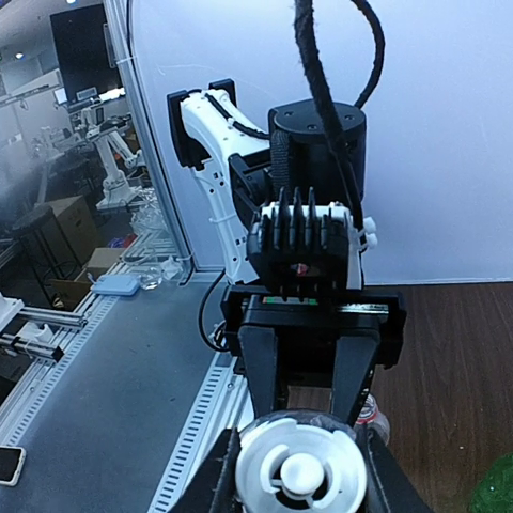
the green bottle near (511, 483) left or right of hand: Right
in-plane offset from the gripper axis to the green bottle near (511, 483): Right: 214 millimeters; down: 223 millimeters
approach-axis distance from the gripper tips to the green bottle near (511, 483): 87 millimeters
